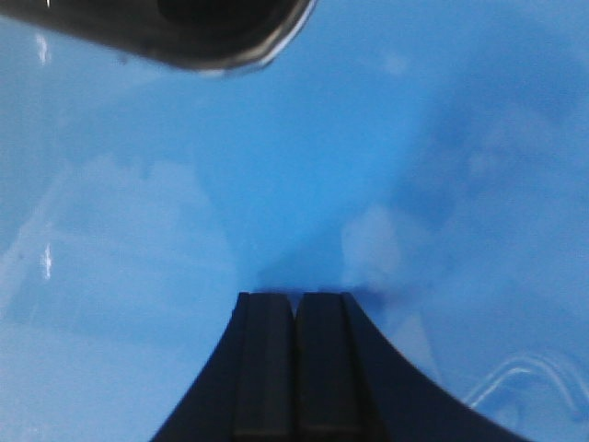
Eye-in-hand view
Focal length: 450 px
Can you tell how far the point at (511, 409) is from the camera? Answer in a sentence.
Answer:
Seen from the camera, the point at (511, 409) lies at a depth of 0.124 meters.
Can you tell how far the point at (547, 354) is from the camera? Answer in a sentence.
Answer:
Seen from the camera, the point at (547, 354) lies at a depth of 0.121 meters.
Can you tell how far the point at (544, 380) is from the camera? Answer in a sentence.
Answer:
Seen from the camera, the point at (544, 380) lies at a depth of 0.123 meters.
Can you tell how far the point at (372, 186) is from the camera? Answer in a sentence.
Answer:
Seen from the camera, the point at (372, 186) lies at a depth of 0.110 meters.
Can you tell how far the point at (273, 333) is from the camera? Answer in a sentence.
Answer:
Seen from the camera, the point at (273, 333) lies at a depth of 0.091 meters.
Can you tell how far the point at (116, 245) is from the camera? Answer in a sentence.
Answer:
Seen from the camera, the point at (116, 245) lies at a depth of 0.112 meters.
